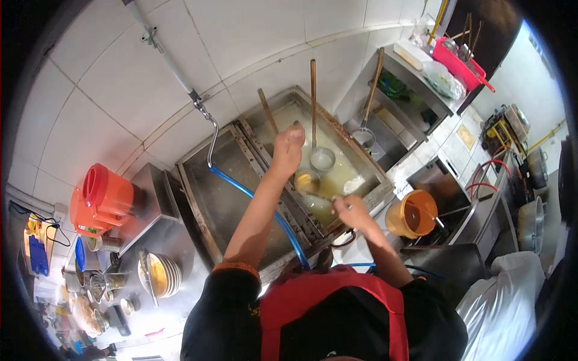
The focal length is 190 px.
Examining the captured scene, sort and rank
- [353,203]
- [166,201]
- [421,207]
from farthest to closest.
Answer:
[421,207] > [166,201] > [353,203]

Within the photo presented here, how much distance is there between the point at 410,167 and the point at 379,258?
4.632ft

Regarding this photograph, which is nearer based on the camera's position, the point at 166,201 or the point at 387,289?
the point at 387,289

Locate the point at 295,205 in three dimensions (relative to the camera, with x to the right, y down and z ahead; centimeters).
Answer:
(1.4, 7.6, 59.7)

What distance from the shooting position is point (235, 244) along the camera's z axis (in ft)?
1.11

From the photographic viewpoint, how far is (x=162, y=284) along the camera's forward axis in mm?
465

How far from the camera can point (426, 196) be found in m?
1.14

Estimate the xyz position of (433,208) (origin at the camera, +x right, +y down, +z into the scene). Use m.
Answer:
(1.008, 0.187, 1.021)

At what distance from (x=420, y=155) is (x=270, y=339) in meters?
1.91

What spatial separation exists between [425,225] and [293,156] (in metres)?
1.18

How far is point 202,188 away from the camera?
0.71 metres

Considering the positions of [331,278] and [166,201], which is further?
[166,201]

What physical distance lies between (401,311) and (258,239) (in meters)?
0.28

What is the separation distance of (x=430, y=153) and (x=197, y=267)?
2.08 metres

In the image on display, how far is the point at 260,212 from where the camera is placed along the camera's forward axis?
34.7cm

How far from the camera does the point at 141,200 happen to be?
0.54 m

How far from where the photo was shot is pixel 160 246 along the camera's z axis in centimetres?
56.4

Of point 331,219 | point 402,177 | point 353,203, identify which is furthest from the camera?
point 402,177

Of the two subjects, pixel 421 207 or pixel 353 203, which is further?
pixel 421 207

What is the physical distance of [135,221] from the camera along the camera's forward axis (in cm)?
53.3

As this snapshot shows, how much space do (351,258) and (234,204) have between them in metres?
0.99

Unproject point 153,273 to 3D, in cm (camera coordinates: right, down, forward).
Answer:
(-49.0, 32.6, 46.8)

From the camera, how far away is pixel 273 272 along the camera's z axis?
540mm
